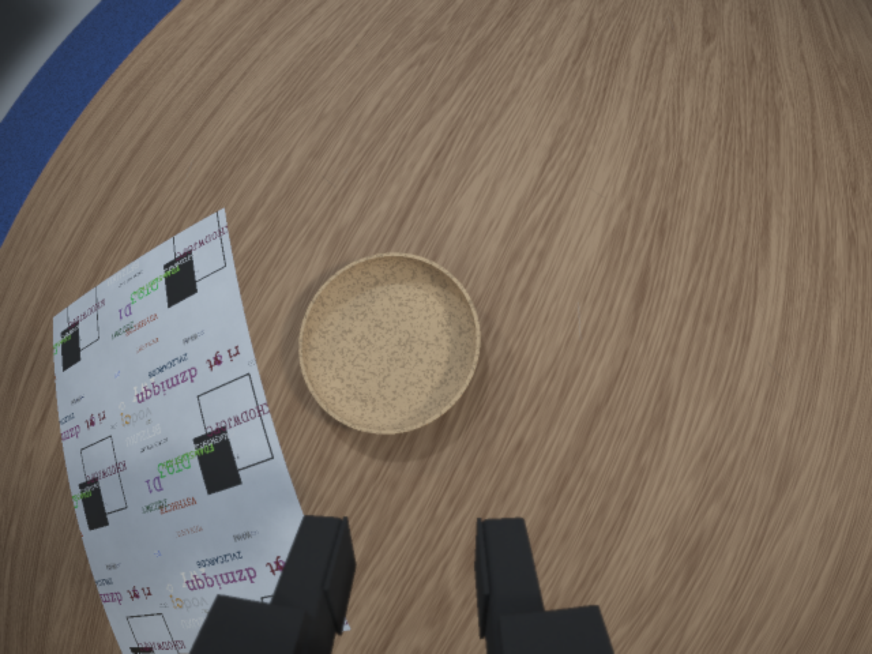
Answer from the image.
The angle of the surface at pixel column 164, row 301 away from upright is 90°.
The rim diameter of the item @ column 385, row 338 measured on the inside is 3.8 inches.
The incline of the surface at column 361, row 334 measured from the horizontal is 0°.
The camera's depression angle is 73°.
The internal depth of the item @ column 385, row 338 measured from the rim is 0.6 inches.
